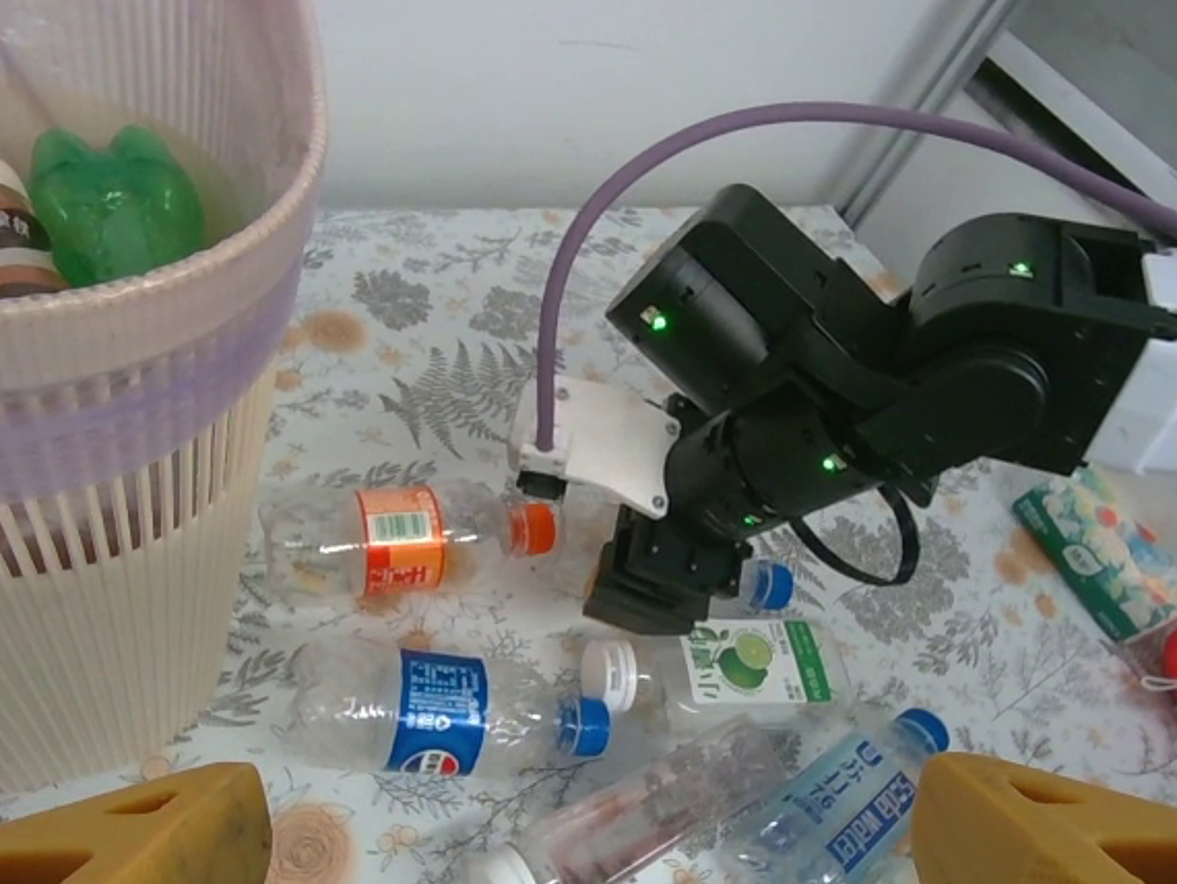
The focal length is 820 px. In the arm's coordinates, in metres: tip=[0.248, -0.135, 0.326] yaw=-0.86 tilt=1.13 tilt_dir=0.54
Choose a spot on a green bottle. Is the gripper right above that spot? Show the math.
Green bottle: at (118, 197)
Where the gripper would land: below the picture
Offset right in the picture ≈ -0.142 m
Offset up in the picture ≈ 0.245 m
Picture right, in the arm's axes = (cos(yaw), sin(yaw)) = (cos(-0.86), sin(-0.86)) = (0.652, -0.758)
Picture up, in the arm's axes = (-sin(yaw), cos(yaw)) = (0.758, 0.652)
Move = offset right * picture right + offset up * picture up = -0.142 * (0.652, -0.758) + 0.245 * (0.758, 0.652) = (0.093, 0.267) m
Target = tip + move = (0.248, -0.135) + (0.093, 0.267) = (0.341, 0.132) m
Length of the move = sqrt(0.093^2 + 0.267^2) = 0.283 m
Lined up (within 0.02 m)? 0.283 >= 0.02, so no
